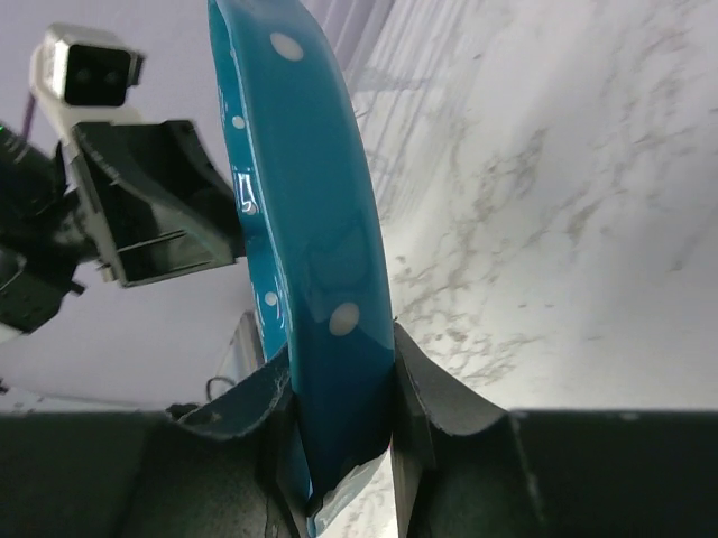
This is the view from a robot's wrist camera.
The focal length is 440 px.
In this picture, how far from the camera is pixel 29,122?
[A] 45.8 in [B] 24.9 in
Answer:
[B] 24.9 in
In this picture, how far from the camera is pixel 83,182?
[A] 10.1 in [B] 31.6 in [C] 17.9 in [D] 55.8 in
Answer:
[A] 10.1 in
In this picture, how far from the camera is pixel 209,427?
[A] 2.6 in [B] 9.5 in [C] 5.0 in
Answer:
[A] 2.6 in
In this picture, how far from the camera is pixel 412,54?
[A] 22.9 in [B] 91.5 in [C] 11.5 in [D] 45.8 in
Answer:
[A] 22.9 in
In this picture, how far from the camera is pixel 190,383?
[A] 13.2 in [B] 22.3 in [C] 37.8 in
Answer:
[C] 37.8 in
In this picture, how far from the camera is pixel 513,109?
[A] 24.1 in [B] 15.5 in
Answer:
[B] 15.5 in
